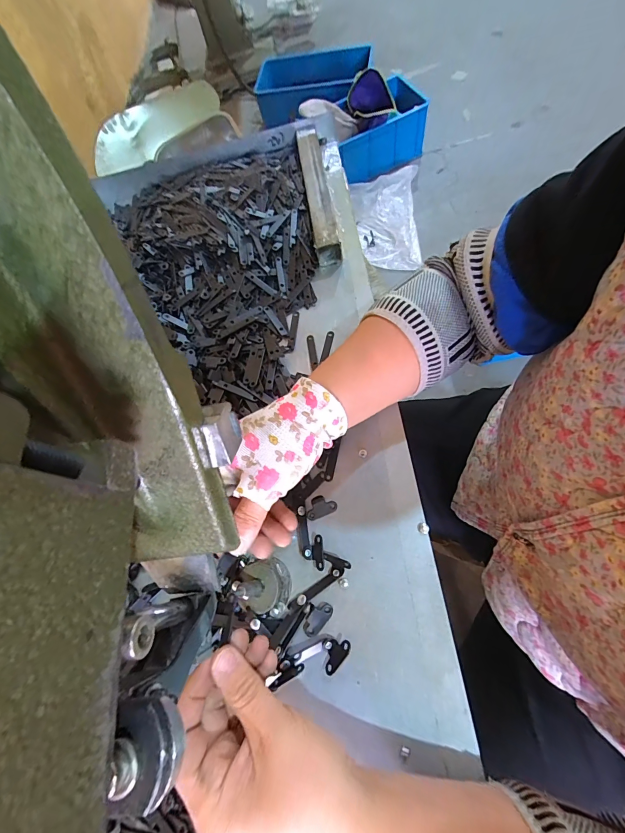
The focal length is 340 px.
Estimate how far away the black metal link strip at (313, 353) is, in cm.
38.5
